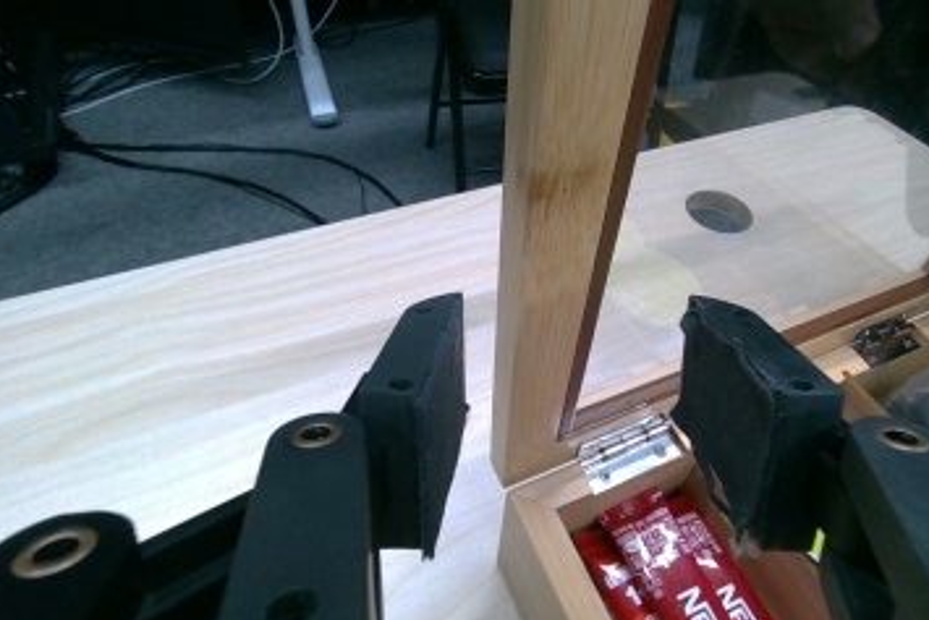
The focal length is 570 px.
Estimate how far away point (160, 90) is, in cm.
159.2
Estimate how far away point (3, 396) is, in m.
0.274
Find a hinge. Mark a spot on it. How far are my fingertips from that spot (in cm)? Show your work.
Where the fingertips would meet: pixel (576, 351), depth ≈ 11.4 cm
Hinge: pixel (626, 451), depth ≈ 20.2 cm
Forward = object depth − fingertip depth = 20.2 − 11.4 = 8.8 cm
Right of the fingertips ≈ 2.5 cm
Down from the fingertips ≈ 4.1 cm
Straight-line distance = √(forward² + right² + down²) = √(8.8² + 2.5² + 4.1²) = 10.0 cm
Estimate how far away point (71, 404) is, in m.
0.275
